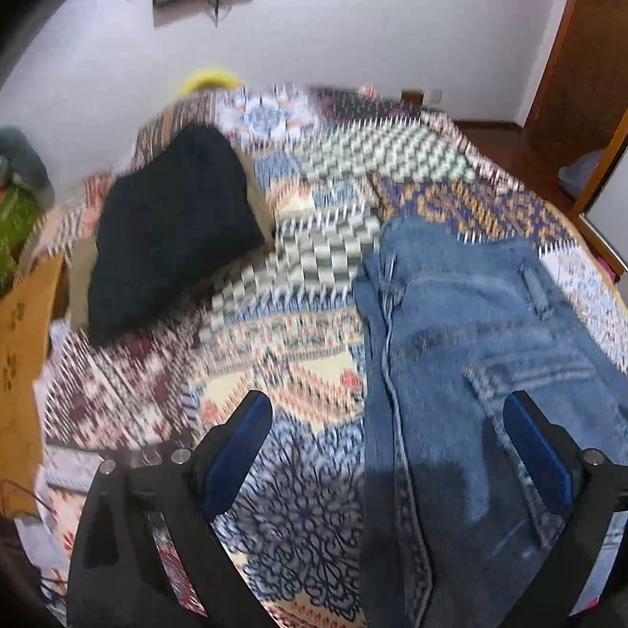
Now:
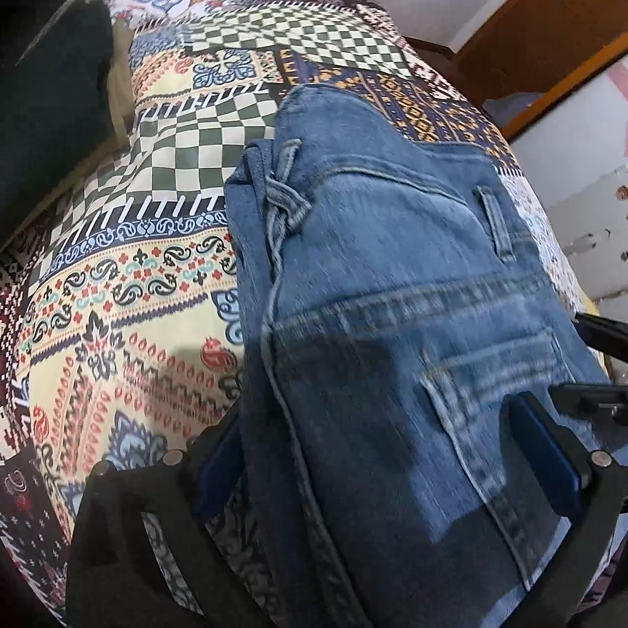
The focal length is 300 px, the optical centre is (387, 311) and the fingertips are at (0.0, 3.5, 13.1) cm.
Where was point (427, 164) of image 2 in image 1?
[478, 259]
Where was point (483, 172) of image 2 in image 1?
[524, 255]
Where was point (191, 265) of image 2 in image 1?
[334, 328]
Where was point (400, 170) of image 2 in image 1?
[453, 269]
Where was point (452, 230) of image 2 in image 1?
[487, 297]
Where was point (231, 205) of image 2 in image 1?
[358, 294]
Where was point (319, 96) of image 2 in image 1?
[403, 225]
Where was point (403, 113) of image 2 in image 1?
[472, 214]
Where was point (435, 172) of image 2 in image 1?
[482, 264]
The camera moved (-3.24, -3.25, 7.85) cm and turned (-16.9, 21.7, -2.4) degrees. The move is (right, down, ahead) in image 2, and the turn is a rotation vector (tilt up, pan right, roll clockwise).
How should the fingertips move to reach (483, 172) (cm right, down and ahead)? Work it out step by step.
In image 1: (524, 255)
Lens distortion: large, but it mostly cancels out here
With the camera's turn undone = (524, 255) rotated by (16.9, -21.7, 2.4) degrees = (412, 169)
Parallax in x = 412 - 483 = -71 px
Pixels from centre = 412 - 387 = 25 px
Depth = (focal length * move right - pixels from centre * move ahead) / parallax = (300 * (-3.24) - 25 * 7.85) / (-71) = (-972 - 196.25) / (-71) = -1168.25 / (-71) = 16.5 cm
Right of the camera ~ 5.9 cm
Down from the camera ~ -8.6 cm
From the fingertips = (right, down, depth) - fingertips = (5.9, -8.6, 16.5) - (0.0, 3.5, 13.1) = (5.9, -12.1, 3.4) cm
Would closing now pinch that exact spot? no
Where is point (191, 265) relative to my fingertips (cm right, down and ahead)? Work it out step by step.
In image 1: (334, 328)
Lens distortion: too large to triangulate
Depth ~ 11.3 cm
Right of the camera ~ -8.9 cm
Down from the camera ~ -2.1 cm
From the fingertips = (right, down, depth) - fingertips = (-8.9, -2.1, 11.3) - (0.0, 3.5, 13.1) = (-8.9, -5.6, -1.8) cm
Would closing now pinch that exact spot? no
